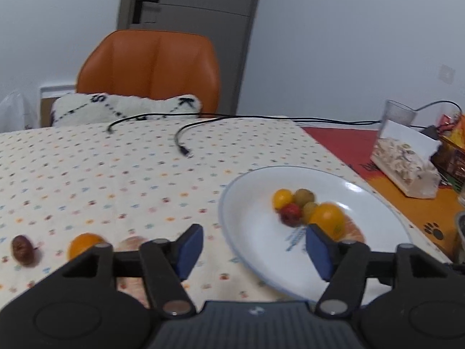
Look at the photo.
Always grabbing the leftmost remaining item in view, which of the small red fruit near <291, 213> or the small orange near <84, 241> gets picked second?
the small red fruit

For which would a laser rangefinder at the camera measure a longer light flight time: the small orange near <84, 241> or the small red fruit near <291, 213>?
the small red fruit

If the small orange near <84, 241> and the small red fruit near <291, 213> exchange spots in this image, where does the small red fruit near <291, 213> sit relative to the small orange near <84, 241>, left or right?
left

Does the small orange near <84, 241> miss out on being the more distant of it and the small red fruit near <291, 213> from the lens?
yes

